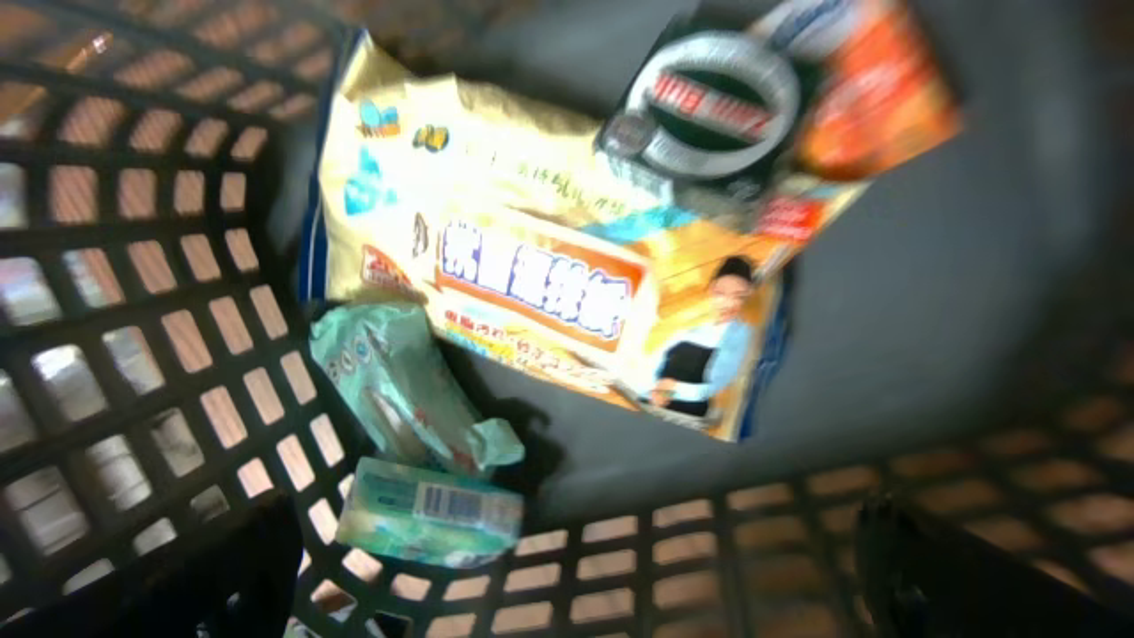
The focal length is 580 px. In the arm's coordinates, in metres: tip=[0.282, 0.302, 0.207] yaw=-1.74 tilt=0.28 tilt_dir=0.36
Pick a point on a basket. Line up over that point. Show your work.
Basket: at (174, 413)
Where the gripper would land: (621, 328)
Gap right in the image ≈ -0.178 m
Gap up in the image ≈ -0.037 m
Image right, in the arm's axes = (cos(yaw), sin(yaw)) = (cos(-1.74), sin(-1.74)) = (-0.168, -0.986)
Image up, in the arm's axes = (-sin(yaw), cos(yaw)) = (0.986, -0.168)
Move = gap right × image right + gap up × image up = -0.178 × (-0.168, -0.986) + (-0.037) × (0.986, -0.168) = (-0.007, 0.182) m
Goal = tip + move = (0.282, 0.302) + (-0.007, 0.182) = (0.275, 0.484) m
Length of the move = √((-0.007)² + 0.182²) = 0.182 m
Lined up before moving (within 0.02 m)? 0.182 ≥ 0.02, so no
